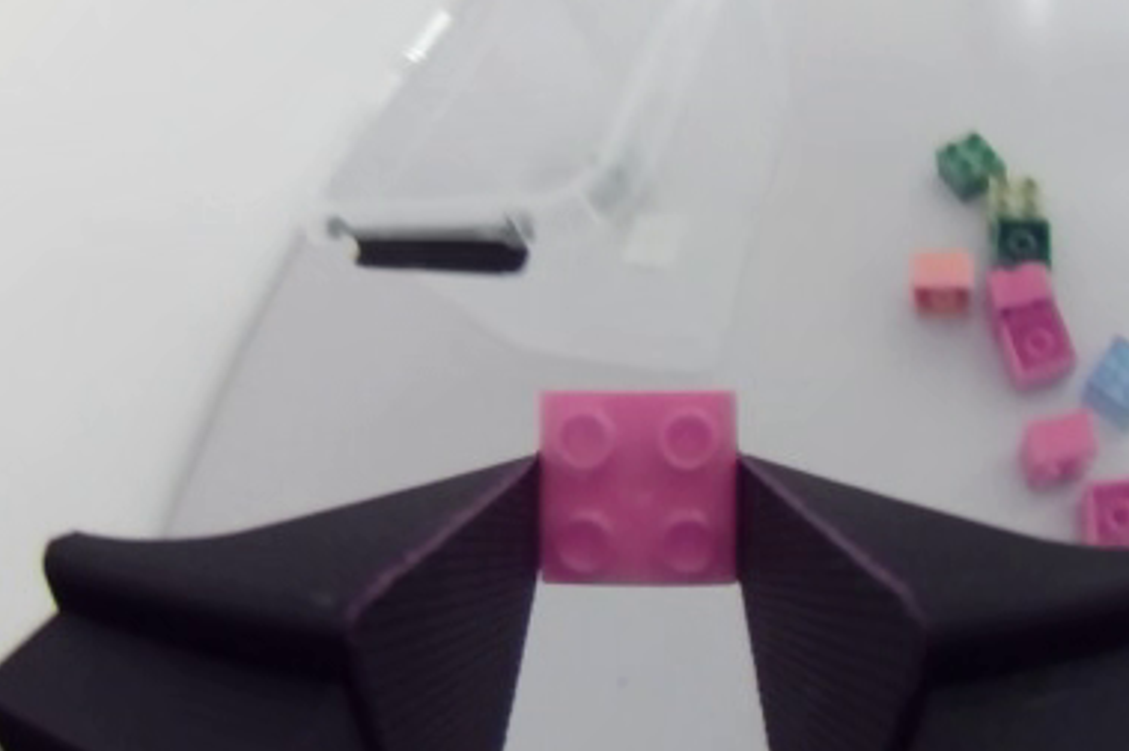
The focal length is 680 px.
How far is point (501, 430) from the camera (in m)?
0.403
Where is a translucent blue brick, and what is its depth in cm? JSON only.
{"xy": [1124, 382], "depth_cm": 25.1}
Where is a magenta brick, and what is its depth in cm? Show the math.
Location: (635, 445)
Edges: (637, 394), (637, 582)
Apparent size = 582 - 394 = 188 px
Real size: about 2.8 cm
Distance = focal length * real size / apparent size = 680 * 2.8 / 188 = 10.1 cm
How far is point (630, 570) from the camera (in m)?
0.094
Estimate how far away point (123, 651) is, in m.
0.036
